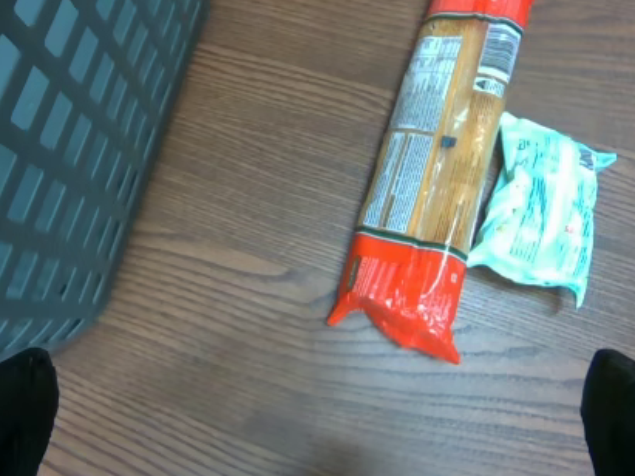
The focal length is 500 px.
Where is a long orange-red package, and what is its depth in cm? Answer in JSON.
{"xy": [407, 261], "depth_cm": 32.9}
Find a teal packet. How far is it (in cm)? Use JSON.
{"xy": [533, 244], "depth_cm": 33.4}
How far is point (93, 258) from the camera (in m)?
0.315
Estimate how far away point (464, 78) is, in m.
0.358
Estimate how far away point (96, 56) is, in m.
0.257
